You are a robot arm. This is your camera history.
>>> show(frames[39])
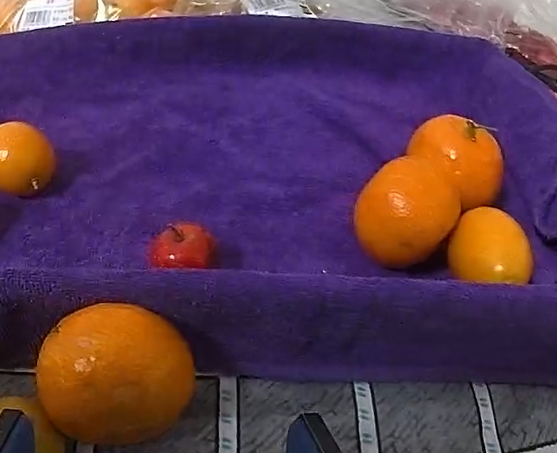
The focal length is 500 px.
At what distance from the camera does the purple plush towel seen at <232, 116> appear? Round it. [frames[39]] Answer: 0.25 m
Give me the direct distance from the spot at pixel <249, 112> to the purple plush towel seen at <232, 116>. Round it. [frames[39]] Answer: 0.01 m
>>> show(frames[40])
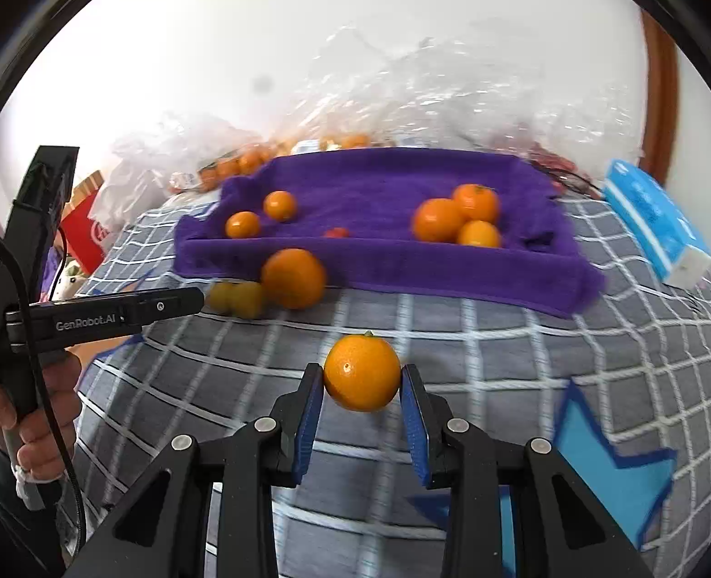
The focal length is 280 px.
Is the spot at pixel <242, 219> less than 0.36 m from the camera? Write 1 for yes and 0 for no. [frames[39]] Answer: 1
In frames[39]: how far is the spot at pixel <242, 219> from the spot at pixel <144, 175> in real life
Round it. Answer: 0.05 m
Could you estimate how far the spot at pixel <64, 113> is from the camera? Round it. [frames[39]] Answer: 0.25 m
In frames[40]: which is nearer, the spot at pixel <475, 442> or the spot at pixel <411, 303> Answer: the spot at pixel <475, 442>
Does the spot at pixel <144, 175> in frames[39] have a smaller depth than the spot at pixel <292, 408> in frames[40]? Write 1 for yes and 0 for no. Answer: 0
